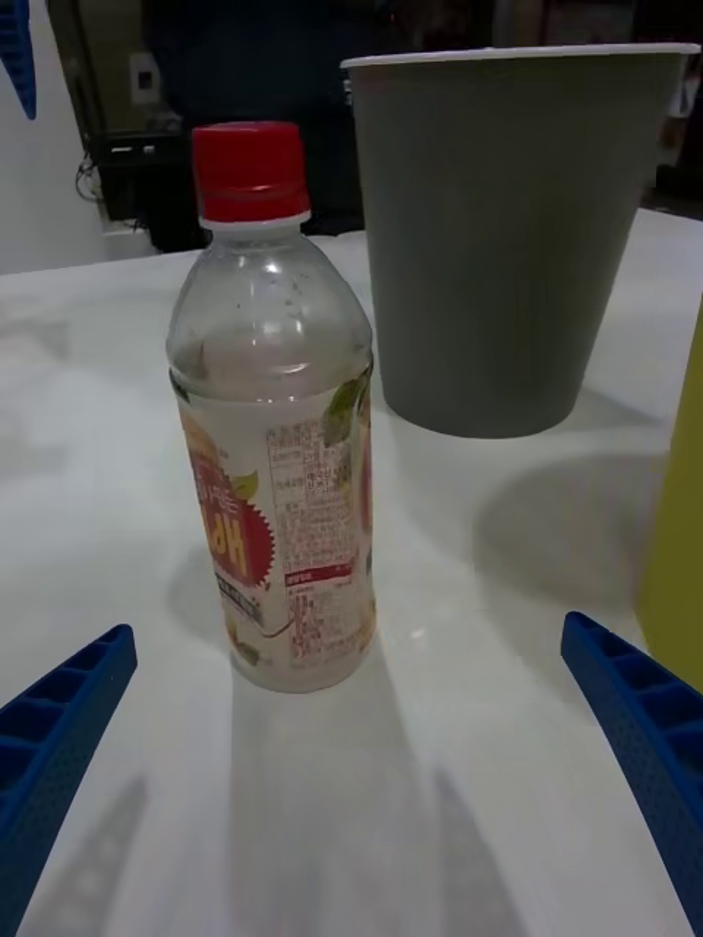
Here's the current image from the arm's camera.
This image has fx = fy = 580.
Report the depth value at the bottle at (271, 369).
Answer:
Approximately 17 cm
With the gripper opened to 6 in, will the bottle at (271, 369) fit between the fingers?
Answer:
Yep
